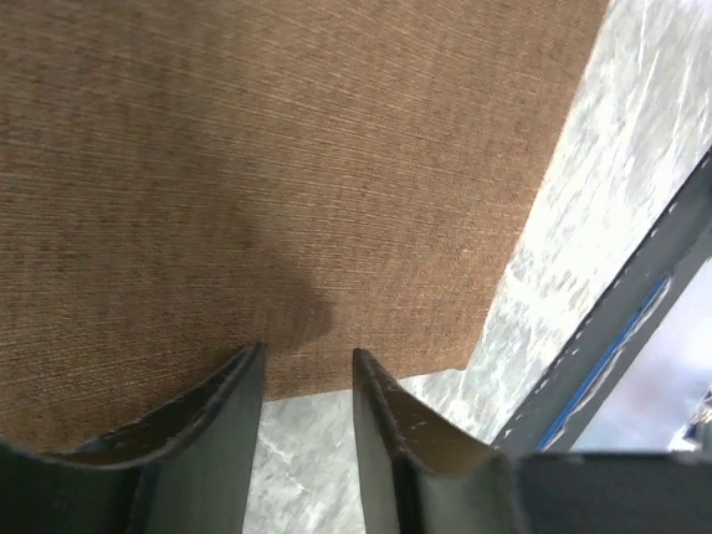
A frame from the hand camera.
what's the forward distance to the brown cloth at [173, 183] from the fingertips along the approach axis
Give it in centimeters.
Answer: 0.9 cm
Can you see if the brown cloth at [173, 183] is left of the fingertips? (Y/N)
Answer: Y
